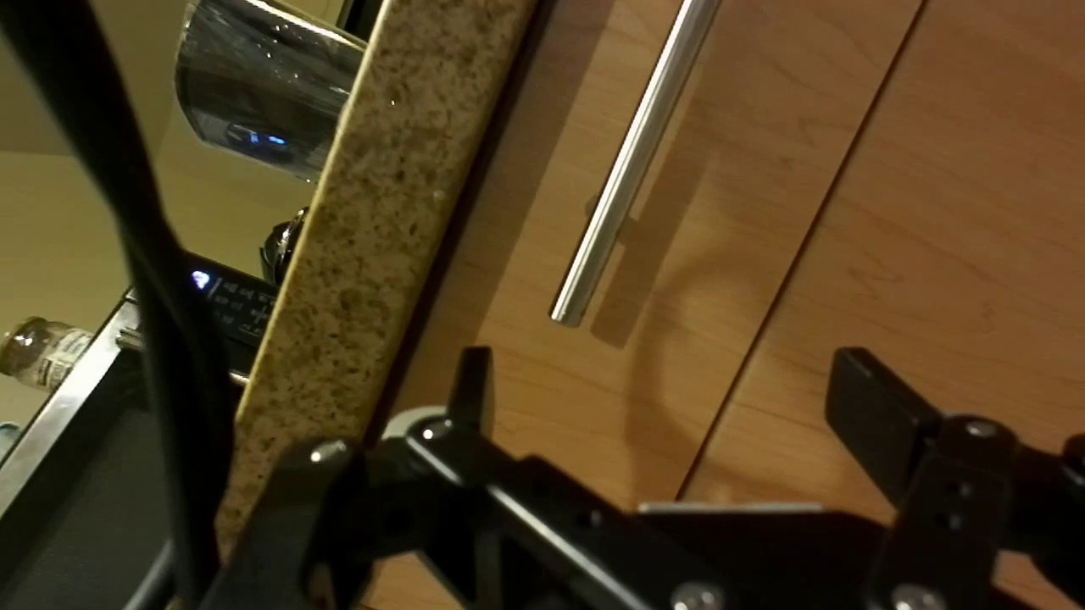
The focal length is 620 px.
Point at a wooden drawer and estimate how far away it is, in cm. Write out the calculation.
Position in the image: (612, 386)
Endpoints: (502, 137), (791, 262)
Size in the image = √((791 - 502)² + (262 - 137)²) = 315 px
Actual size ≈ 12.2 cm
Distance from the camera = focal length · actual size / size in the image = 620 · 12.2 / 315 = 24.0 cm
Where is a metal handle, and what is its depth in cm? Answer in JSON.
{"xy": [608, 223], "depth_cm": 20.4}
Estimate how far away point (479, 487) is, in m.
0.093
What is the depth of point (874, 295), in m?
0.252
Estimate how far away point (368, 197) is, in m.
0.194
